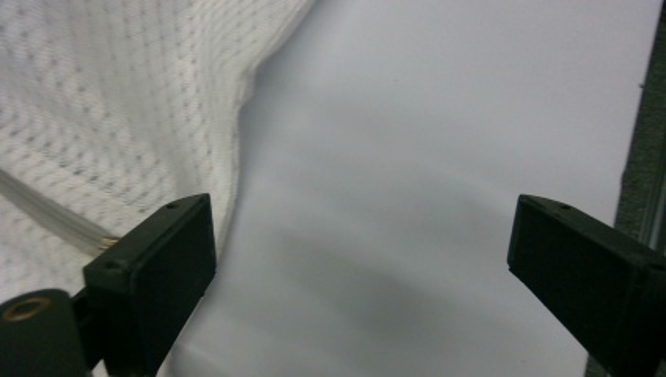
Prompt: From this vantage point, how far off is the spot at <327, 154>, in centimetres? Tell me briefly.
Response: From the lens, the spot at <327, 154> is about 15.2 centimetres away.

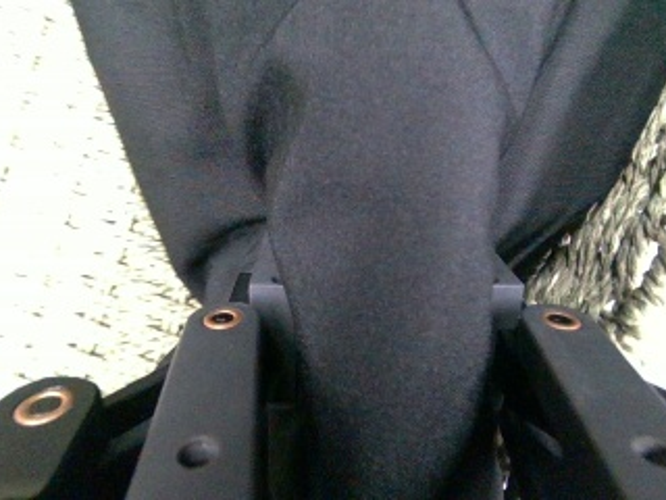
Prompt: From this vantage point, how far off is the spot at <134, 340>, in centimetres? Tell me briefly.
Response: From the lens, the spot at <134, 340> is about 16.4 centimetres away.

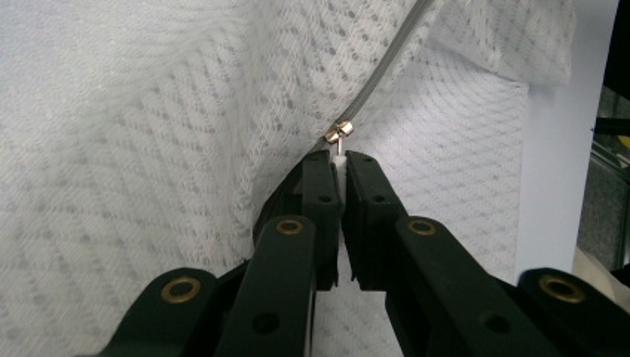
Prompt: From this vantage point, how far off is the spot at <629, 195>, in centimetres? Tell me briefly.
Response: From the lens, the spot at <629, 195> is about 109.8 centimetres away.

